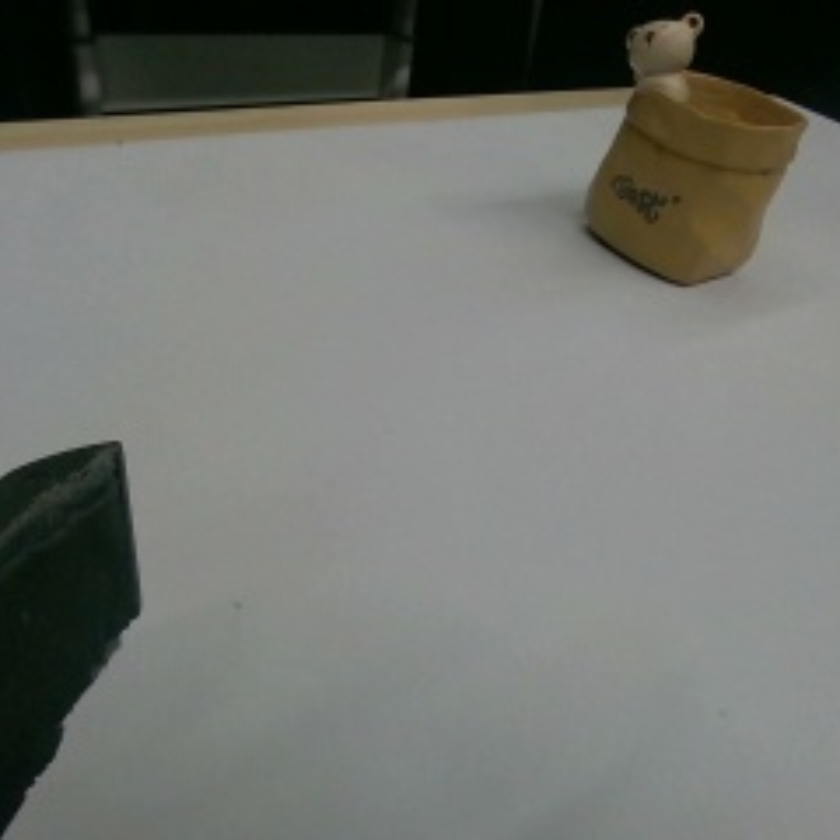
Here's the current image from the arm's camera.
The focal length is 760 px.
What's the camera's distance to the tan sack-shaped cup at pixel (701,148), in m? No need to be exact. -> 0.32 meters
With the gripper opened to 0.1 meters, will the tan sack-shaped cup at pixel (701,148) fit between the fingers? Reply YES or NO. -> YES
